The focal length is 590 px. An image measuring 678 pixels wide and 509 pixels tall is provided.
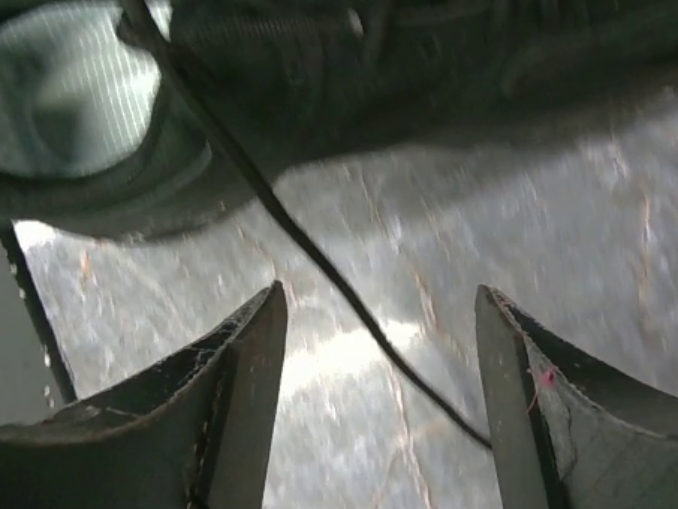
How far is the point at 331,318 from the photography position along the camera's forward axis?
0.238 meters

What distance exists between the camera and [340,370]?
0.787ft

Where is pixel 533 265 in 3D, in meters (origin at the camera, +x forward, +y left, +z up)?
(0.213, -0.073, -0.004)

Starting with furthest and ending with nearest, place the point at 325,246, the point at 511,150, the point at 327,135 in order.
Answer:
the point at 325,246, the point at 511,150, the point at 327,135

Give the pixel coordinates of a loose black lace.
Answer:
(288,225)

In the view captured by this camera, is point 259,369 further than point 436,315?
No

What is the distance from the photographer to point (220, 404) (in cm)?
9.4

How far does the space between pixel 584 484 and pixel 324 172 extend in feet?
0.580

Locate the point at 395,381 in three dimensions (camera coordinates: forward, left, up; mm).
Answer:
(234, -23, -50)

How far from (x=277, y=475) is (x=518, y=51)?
0.644 feet

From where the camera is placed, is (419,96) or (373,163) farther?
(373,163)

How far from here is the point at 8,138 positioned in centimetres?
20.0

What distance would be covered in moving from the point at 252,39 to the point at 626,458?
4.01 inches

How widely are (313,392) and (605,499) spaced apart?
0.188 m

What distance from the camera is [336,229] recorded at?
0.233 meters

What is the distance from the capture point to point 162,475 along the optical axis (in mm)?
71

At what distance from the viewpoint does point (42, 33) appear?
0.634 ft

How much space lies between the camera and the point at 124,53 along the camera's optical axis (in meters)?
0.191
